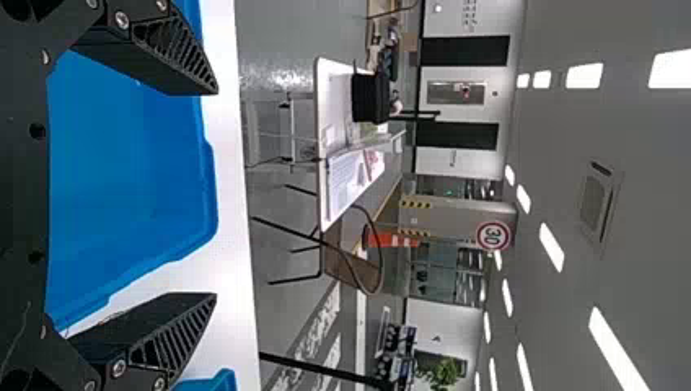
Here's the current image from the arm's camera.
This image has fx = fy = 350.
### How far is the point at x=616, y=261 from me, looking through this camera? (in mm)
3360 mm

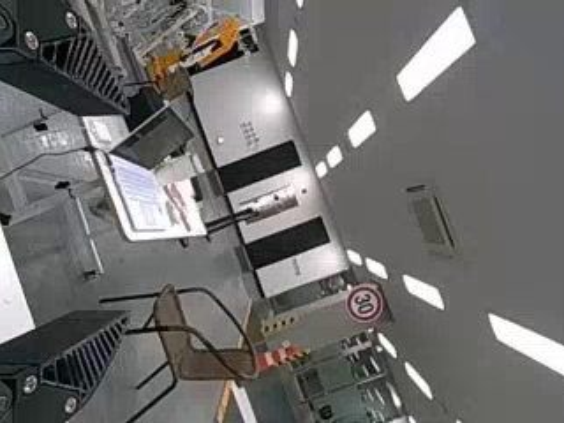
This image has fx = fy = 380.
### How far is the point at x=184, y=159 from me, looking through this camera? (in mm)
1569 mm

